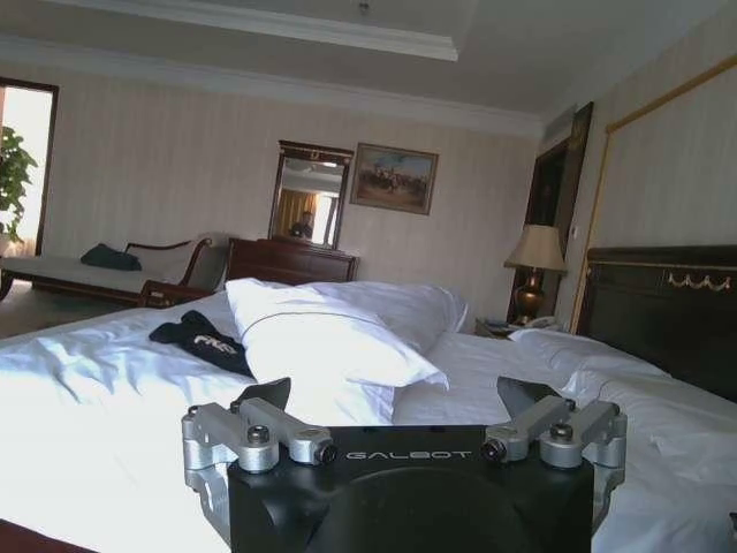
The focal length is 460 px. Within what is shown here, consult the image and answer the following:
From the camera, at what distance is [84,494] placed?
0.872 m

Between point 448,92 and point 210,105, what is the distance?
2257 mm

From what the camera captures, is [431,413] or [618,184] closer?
[431,413]

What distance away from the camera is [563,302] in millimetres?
3076

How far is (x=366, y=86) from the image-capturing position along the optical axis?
418.8cm

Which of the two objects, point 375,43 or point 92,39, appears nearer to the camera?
point 375,43

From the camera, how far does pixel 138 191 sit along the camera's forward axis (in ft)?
14.545

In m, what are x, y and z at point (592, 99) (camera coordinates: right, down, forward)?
(1.569, -1.264, 3.164)

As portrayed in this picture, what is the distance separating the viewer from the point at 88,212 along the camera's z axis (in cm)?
446.3

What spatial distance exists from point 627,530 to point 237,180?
4203 millimetres

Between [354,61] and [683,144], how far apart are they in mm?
2497

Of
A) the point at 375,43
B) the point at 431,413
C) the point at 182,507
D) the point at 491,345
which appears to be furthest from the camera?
the point at 375,43

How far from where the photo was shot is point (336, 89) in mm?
4292

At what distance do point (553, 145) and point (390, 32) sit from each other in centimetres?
166.5

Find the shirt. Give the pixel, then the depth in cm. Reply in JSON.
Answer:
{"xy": [203, 340], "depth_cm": 119.9}

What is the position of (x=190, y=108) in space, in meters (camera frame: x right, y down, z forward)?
(-1.716, -1.649, 4.365)

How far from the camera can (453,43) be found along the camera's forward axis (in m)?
3.291

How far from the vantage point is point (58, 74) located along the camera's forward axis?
4.383 metres

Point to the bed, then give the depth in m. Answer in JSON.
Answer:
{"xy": [91, 393], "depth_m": 0.931}
